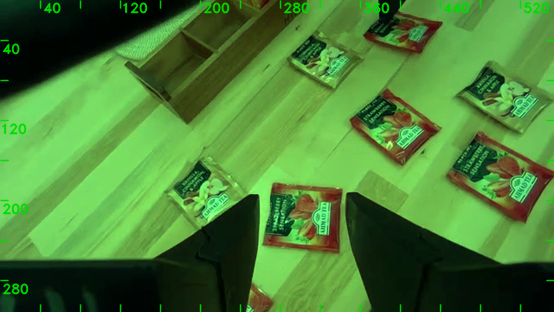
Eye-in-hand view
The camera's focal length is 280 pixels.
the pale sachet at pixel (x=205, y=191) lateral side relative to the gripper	Left.
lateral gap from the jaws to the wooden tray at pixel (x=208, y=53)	100 mm to the left.
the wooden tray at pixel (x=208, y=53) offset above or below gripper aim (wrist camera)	60 mm up.
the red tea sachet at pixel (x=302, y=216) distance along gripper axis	154 mm.
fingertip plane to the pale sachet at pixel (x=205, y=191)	180 mm.
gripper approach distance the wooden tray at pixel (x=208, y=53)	281 mm.
